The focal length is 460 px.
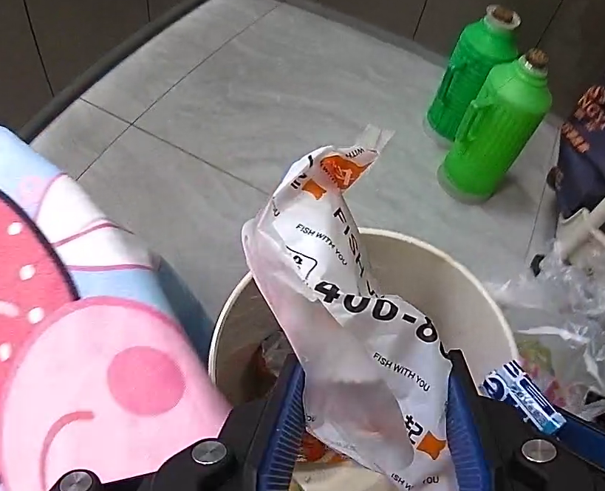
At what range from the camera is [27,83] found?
0.825 m

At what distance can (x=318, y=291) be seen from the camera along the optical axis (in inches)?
4.34

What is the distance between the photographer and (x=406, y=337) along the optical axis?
0.108 metres

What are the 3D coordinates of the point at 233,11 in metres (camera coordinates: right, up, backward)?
(-0.227, 0.688, -1.210)

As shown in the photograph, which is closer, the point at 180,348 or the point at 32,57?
the point at 180,348

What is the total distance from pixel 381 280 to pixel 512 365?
0.570 feet

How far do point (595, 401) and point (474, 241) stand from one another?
41.5 cm

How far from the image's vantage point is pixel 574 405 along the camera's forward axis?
0.599 metres

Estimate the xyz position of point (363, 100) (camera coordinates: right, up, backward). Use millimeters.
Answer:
(140, 350, -1051)

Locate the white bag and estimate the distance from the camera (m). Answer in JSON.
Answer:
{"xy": [358, 340], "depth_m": 0.107}

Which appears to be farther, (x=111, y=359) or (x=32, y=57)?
(x=32, y=57)

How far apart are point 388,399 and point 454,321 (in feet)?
0.769

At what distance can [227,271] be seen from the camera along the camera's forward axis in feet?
2.648

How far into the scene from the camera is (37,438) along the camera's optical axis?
0.451 ft

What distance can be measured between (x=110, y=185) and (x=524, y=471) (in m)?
0.938

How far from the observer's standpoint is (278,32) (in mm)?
1168

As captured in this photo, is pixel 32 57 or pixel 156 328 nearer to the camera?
pixel 156 328

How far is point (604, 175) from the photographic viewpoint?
0.652 metres
